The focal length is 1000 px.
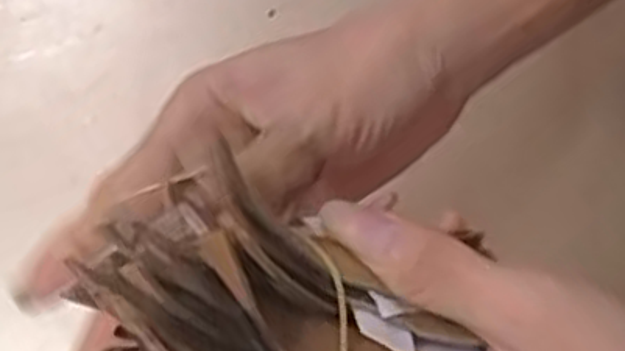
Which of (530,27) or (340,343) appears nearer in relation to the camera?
(340,343)

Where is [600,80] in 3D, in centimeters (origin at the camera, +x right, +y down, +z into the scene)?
(12.8, -4.2, 44.3)

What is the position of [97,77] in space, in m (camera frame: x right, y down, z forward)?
(-0.099, -0.045, 0.457)

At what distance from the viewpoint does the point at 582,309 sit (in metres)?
0.244

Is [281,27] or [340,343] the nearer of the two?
[340,343]

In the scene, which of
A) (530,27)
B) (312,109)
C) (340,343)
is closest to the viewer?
(340,343)

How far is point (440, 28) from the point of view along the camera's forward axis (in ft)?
1.044

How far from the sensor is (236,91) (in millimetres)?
304

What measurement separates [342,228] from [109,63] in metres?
0.240

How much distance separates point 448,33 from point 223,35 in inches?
6.60

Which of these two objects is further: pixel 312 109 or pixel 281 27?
pixel 281 27

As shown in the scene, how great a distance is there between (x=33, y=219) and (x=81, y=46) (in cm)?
8.7

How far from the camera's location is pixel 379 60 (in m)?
0.299

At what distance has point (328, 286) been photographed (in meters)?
0.242

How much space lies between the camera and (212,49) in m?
0.463

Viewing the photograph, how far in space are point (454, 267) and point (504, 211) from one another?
0.197m

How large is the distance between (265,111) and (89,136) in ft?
0.557

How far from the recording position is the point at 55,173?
0.438m

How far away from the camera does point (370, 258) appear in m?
0.253

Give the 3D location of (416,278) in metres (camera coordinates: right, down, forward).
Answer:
(0.026, 0.025, 0.250)

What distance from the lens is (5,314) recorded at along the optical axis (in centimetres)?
40.8

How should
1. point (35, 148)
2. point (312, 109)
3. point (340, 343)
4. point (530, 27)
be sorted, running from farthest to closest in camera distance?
point (35, 148) > point (530, 27) > point (312, 109) > point (340, 343)
